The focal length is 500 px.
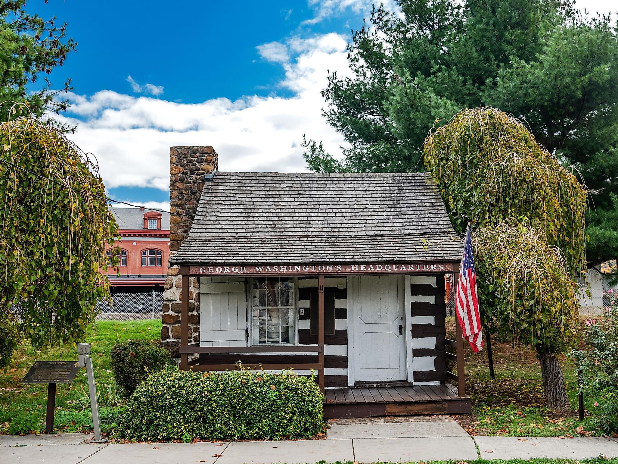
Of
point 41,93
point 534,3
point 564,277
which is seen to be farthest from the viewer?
point 534,3

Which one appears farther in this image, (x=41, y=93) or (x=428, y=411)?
(x=41, y=93)

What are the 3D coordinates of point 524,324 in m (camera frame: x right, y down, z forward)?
(3.69, 1.59, 8.46)

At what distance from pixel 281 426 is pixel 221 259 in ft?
10.3

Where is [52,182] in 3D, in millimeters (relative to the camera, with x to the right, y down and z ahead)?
(-3714, -720, 7502)

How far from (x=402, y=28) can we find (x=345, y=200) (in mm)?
11731

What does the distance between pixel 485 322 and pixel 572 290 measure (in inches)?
65.7

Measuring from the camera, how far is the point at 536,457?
20.7ft

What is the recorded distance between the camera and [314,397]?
25.9 feet

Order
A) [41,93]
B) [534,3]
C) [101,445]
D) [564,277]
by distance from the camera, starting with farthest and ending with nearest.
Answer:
1. [534,3]
2. [41,93]
3. [564,277]
4. [101,445]

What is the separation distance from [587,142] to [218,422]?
42.0ft

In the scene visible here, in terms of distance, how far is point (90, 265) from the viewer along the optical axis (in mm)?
7771

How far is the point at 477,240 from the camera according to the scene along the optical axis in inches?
372

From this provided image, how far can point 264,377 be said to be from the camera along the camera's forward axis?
811 centimetres

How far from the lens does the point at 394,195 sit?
445 inches

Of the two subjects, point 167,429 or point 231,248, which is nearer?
point 167,429

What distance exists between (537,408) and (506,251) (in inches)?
122

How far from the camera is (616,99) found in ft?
45.8

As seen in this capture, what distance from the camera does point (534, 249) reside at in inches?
345

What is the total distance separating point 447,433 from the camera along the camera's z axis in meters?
7.63

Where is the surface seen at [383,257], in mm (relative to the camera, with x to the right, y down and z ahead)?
(1365, 464, 9117)

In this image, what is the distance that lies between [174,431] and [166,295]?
4.89 metres

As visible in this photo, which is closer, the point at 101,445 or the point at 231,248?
the point at 101,445
